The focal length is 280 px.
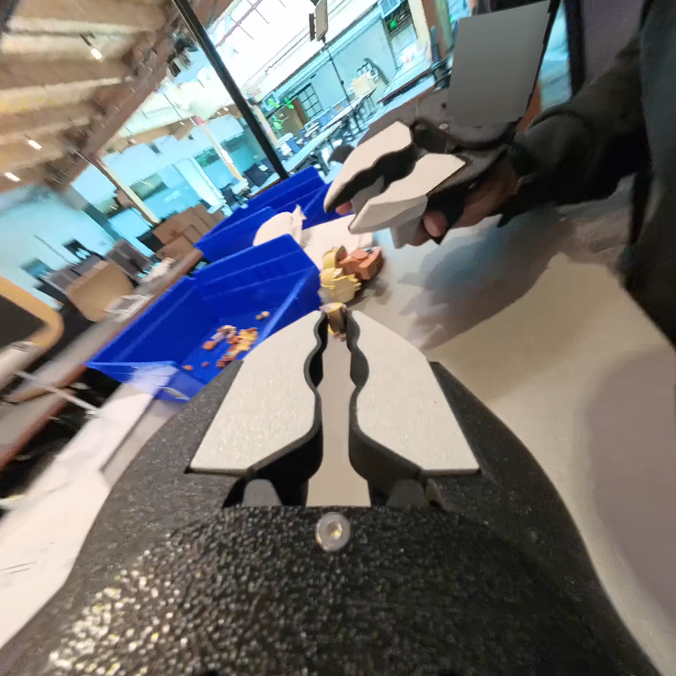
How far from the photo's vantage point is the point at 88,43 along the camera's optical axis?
3.895 meters

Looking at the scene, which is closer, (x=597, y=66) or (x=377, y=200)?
(x=377, y=200)

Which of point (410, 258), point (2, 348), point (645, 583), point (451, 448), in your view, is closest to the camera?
point (451, 448)

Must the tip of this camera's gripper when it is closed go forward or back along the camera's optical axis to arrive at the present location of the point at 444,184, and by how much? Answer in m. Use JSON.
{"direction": "forward", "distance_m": 0.051}

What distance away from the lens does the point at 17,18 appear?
2.949 m

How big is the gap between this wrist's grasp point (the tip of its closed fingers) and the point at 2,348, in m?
0.549

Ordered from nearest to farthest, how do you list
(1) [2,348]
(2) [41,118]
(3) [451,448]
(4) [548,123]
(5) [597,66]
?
(3) [451,448] → (4) [548,123] → (1) [2,348] → (5) [597,66] → (2) [41,118]

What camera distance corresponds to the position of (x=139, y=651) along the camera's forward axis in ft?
0.122

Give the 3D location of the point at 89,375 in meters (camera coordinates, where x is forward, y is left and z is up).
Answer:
(1.649, 1.446, -0.218)

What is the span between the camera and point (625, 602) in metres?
0.109

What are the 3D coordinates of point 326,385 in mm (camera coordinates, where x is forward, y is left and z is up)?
(279, 12, -47)

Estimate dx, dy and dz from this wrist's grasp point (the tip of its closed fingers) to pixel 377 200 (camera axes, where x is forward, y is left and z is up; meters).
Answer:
(0.050, -0.028, 0.083)

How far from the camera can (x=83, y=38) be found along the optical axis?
149.07 inches

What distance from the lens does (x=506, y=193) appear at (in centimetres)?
25.9

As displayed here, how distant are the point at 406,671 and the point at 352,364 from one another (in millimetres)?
74

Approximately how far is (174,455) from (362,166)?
8.47 inches

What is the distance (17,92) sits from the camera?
3693mm

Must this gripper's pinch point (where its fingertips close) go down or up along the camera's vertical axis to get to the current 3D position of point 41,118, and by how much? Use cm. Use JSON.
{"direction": "up", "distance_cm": 352.7}

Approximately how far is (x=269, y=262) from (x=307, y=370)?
0.341m

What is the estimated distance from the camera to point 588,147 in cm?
25.3

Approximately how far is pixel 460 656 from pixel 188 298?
22.59 inches

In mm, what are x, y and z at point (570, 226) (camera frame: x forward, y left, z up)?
(265, -217, 104)

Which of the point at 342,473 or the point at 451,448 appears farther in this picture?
the point at 342,473

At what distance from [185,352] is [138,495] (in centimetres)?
50.5

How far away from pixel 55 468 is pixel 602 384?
0.661 meters

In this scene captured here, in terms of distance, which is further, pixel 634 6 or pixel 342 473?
pixel 634 6

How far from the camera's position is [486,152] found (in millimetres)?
200
